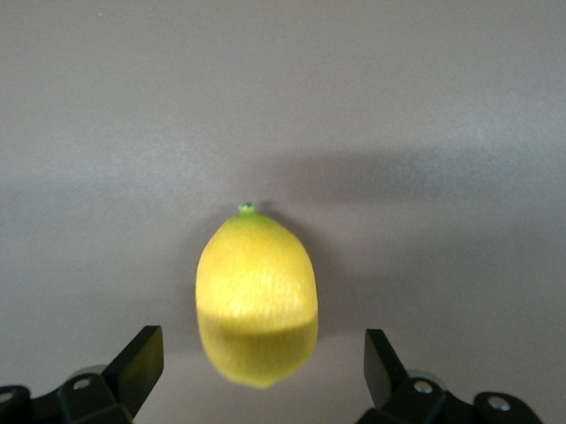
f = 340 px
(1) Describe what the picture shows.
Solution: A yellow lemon with a green tip sits on a plain grey surface, with two black gripper fingers at the bottom of the view.
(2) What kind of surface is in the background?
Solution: A plain, smooth grey surface
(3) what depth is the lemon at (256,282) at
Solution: It's about 157 mm away.
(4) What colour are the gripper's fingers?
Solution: Black
